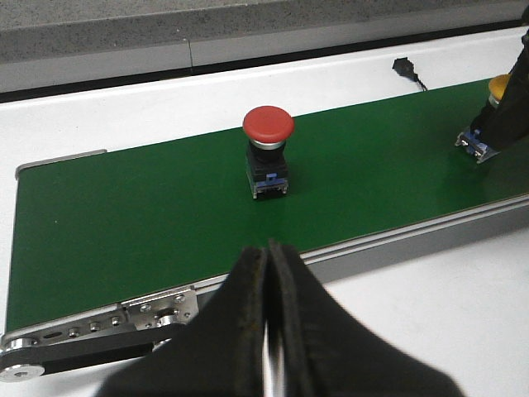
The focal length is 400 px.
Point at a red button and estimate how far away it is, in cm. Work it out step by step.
Location: (267, 124)
Edges: (243, 124), (293, 124)
Size in pixels = 293 - 243 = 50 px
True size ≈ 3.5 cm
Depth = focal length × true size / size in pixels = 400 × 3.5 / 50 = 28.0 cm
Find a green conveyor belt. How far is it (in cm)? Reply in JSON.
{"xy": [116, 227], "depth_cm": 32.5}
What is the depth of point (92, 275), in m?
0.299
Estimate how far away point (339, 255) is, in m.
0.332
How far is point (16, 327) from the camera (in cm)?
27.4
